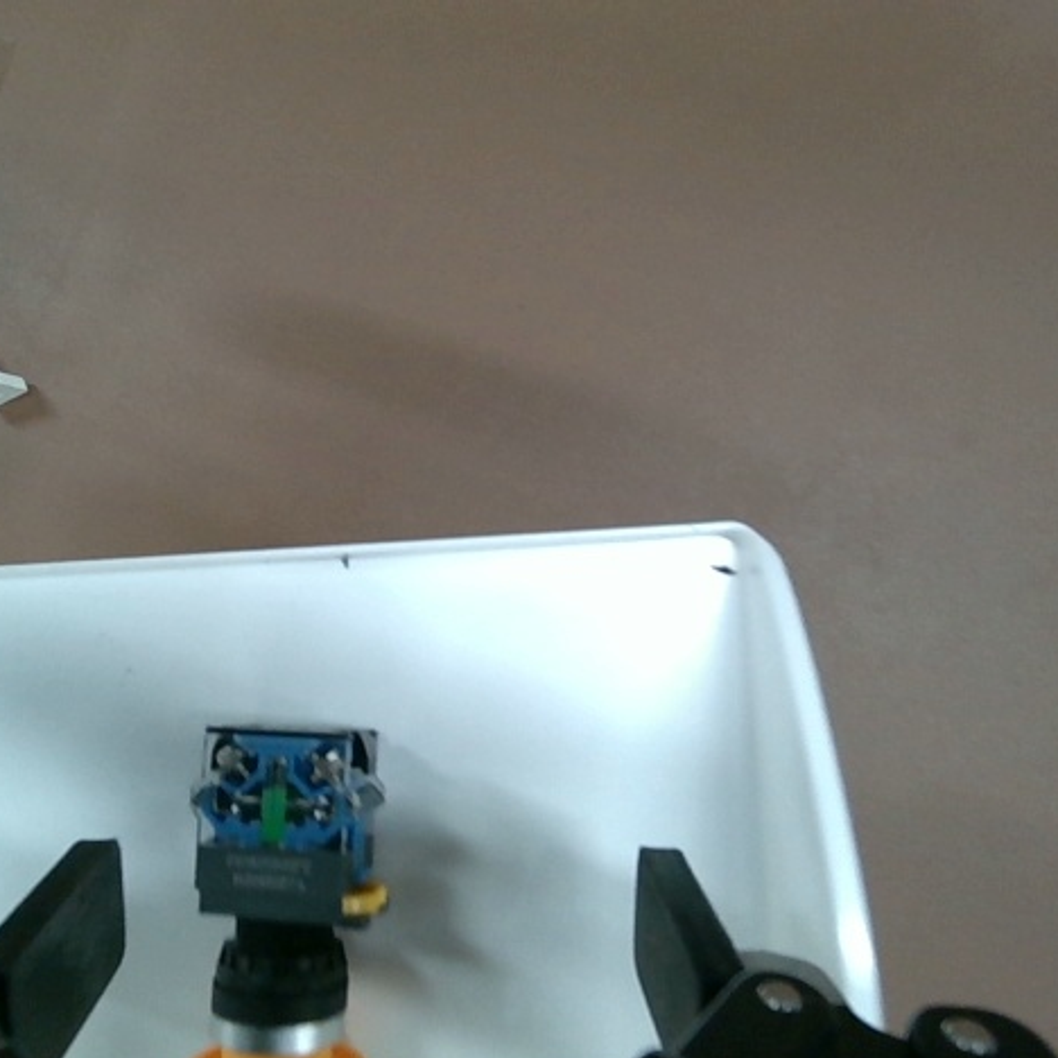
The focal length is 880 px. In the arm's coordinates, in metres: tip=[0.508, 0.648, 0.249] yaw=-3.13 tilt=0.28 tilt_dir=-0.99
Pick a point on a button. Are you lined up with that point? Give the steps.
Button: at (279, 835)
Going straight down, the gripper lands at: (428, 817)
Gap right in the picture ≈ -0.028 m
Gap up in the picture ≈ 0.001 m
Picture right, in the arm's axes = (cos(yaw), sin(yaw)) = (cos(-3.13), sin(-3.13)) = (-1.000, -0.012)
Picture up, in the arm's axes = (-sin(yaw), cos(yaw)) = (0.012, -1.000)
Move = gap right × picture right + gap up × picture up = -0.028 × (-1.000, -0.012) + 0.001 × (0.012, -1.000) = (0.028, -0.001) m
Target = tip + move = (0.508, 0.648) + (0.028, -0.001) = (0.536, 0.647) m
Distance to move = √(0.028² + (-0.001)²) = 0.028 m
Lined up (within 0.02 m)? 0.028 ≥ 0.02, so no
